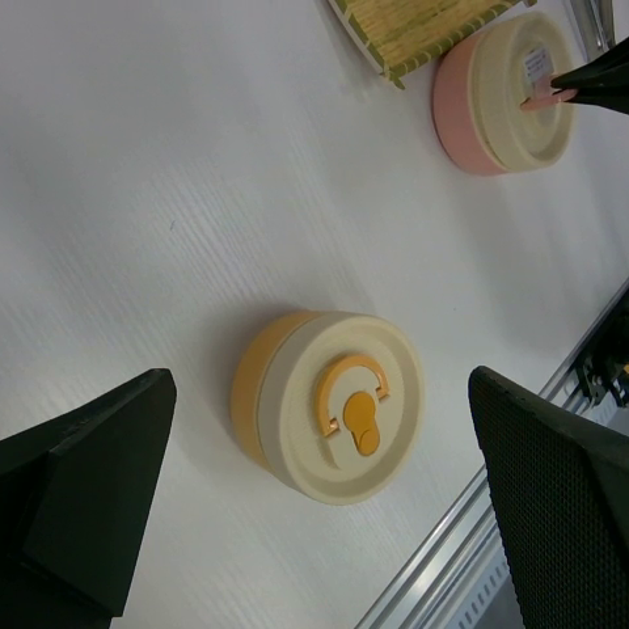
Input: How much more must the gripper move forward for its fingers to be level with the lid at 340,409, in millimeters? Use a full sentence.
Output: Depth-wise, along the approach, the lid at 340,409 lies in front of the fingers by 69 millimetres.
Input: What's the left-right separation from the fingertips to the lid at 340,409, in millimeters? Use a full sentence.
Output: Taken left-right from the claw, the lid at 340,409 is located 14 millimetres right.
